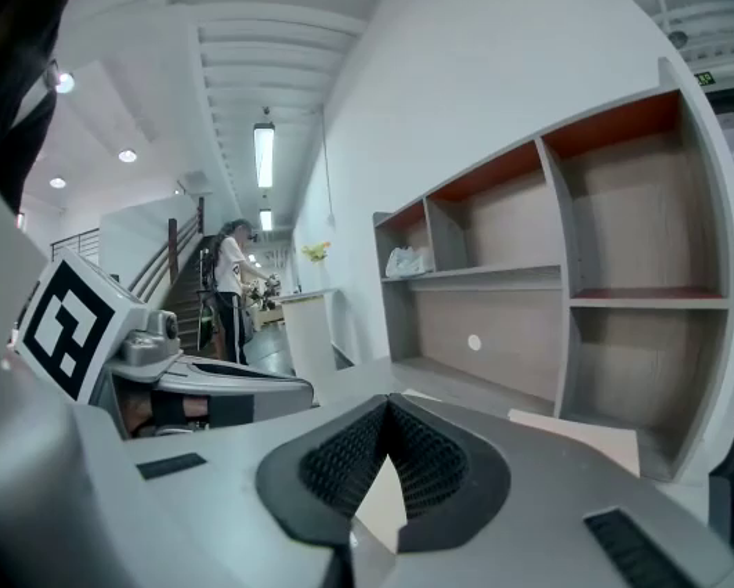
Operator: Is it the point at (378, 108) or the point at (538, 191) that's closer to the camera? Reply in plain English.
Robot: Going with the point at (538, 191).
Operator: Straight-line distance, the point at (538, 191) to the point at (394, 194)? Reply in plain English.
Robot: I get 63.2cm.
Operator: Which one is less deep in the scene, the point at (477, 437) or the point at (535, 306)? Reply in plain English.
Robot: Closer: the point at (477, 437)
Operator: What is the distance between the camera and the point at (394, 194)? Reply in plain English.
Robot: 87.4cm or so.
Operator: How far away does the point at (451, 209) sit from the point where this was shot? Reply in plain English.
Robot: Its depth is about 54.1cm.
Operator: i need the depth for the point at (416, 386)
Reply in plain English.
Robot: 60.0cm, roughly.
